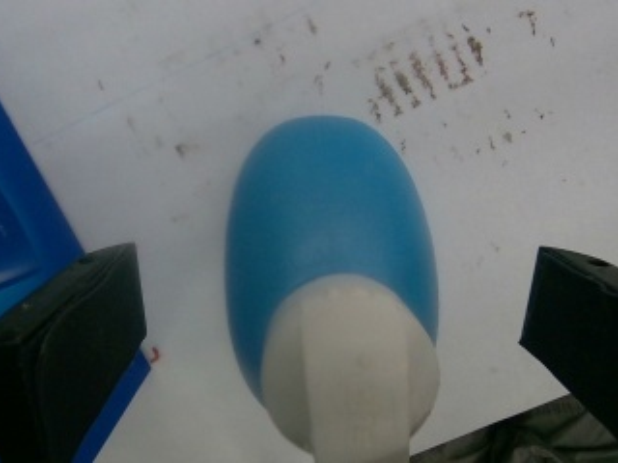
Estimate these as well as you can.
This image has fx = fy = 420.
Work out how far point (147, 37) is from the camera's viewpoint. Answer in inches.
About 9.1 inches.
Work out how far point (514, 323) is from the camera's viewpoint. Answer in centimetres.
About 28.2 centimetres.
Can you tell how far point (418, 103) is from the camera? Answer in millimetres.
About 248 millimetres.
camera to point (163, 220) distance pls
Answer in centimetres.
About 25.3 centimetres.
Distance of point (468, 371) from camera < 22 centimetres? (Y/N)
N.
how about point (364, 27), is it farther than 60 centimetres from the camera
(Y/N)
N.
